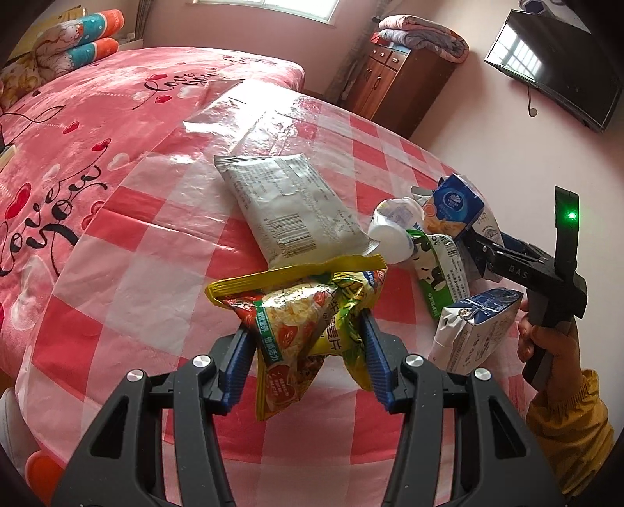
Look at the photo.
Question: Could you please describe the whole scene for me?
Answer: This is a bedroom with a table in the foreground, where several packages and cartons lie near a black gripper. A bed with a pink, heart-patterned cover is on the left, and a wooden cabinet and a wall-mounted screen are at the back right. A hand in a mustard-yellow sleeve holds another black device with a green light on the right.

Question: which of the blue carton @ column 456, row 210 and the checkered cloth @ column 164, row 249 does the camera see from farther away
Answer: the blue carton

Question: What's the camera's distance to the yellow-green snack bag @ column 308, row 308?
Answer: 10.5 cm

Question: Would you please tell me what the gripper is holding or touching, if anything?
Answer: The gripper is holding a yellow and red snack-style packet between its two jaws.

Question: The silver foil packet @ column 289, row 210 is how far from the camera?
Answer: 17.5 cm

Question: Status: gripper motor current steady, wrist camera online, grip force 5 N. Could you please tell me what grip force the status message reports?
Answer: The grip force is 5 N.

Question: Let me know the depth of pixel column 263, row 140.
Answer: 25.5 cm

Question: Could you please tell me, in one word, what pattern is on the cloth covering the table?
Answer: Checkered

